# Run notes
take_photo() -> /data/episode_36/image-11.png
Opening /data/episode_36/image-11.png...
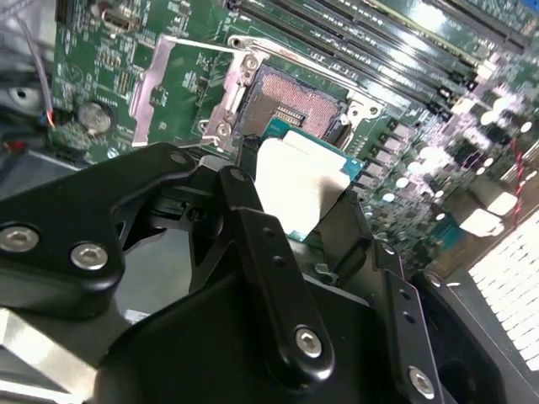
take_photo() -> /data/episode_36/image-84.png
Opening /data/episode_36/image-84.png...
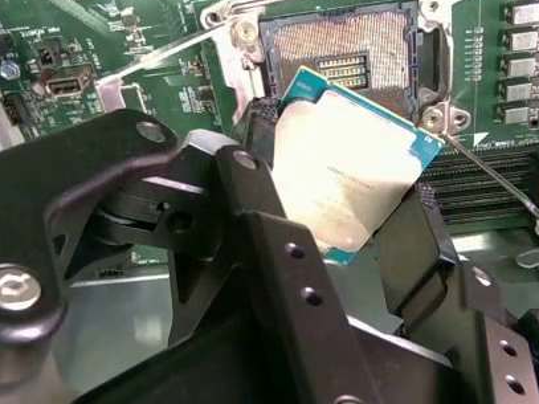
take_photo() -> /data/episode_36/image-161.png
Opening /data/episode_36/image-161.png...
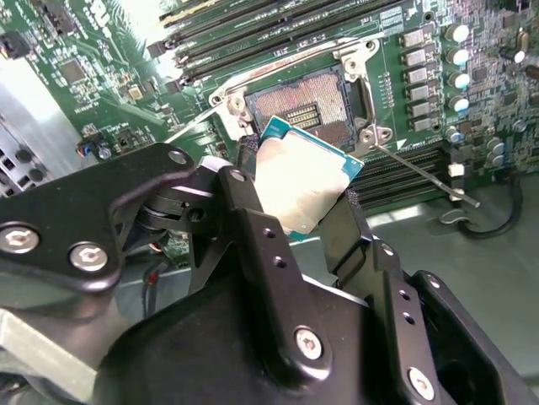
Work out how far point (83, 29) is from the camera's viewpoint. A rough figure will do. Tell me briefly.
About 18 cm from the camera.
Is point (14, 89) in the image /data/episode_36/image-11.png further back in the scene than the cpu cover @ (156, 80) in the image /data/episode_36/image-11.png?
yes
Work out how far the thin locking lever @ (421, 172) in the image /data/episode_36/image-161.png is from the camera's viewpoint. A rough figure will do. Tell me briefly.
Approximately 22 cm.
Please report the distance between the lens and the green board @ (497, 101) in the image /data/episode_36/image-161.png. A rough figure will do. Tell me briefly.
It's roughly 20 cm from the lens.
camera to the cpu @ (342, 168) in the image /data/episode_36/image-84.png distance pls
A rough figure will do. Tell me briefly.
It's roughly 15 cm from the lens.
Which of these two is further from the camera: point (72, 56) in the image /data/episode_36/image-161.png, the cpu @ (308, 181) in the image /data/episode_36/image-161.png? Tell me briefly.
That's point (72, 56) in the image /data/episode_36/image-161.png.
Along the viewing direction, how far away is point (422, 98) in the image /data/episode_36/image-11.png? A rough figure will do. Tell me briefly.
Point (422, 98) in the image /data/episode_36/image-11.png sits about 20 cm away.
